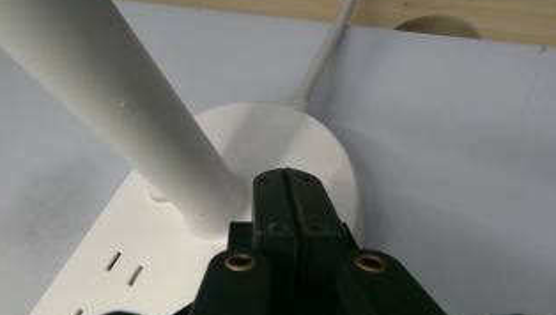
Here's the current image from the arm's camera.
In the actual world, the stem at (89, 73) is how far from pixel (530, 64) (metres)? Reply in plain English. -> Close to 0.176 metres.
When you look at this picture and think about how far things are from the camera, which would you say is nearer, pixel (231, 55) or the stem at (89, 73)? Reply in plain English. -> The nearer one is the stem at (89, 73).
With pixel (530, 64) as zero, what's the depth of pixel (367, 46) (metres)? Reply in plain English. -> 0.030 metres, approximately.
